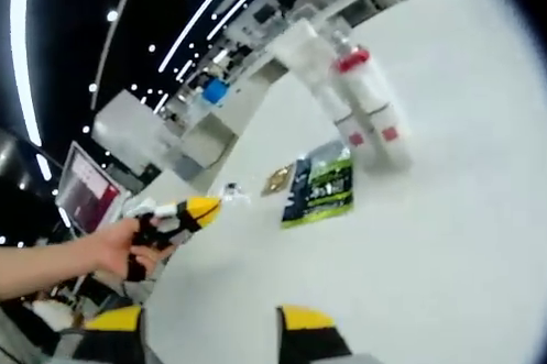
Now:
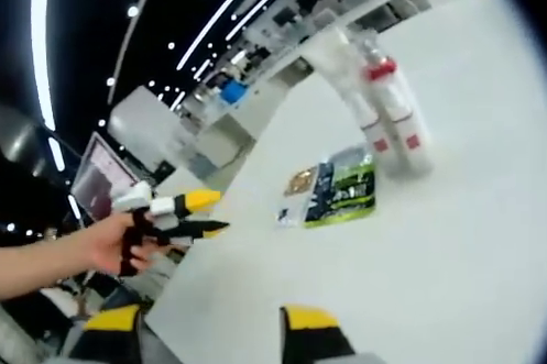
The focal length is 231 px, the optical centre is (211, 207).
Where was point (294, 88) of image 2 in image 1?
[274, 84]
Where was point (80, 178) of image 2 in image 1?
[64, 188]
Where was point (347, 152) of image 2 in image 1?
[325, 147]
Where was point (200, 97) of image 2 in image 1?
[184, 98]
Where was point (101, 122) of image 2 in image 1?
[85, 129]
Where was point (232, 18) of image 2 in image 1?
[213, 17]
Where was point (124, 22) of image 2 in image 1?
[104, 27]
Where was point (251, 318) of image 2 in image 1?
[233, 321]
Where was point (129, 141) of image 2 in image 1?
[114, 146]
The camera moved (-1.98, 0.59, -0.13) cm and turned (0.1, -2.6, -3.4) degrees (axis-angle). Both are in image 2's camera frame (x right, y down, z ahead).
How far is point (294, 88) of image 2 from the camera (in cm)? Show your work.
In image 1: (274, 84)
Lens distortion: too large to triangulate
Estimated depth ≈ 94.9 cm
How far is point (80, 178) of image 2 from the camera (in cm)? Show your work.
In image 1: (64, 188)
Lens distortion: too large to triangulate
Estimated depth ≈ 75.1 cm
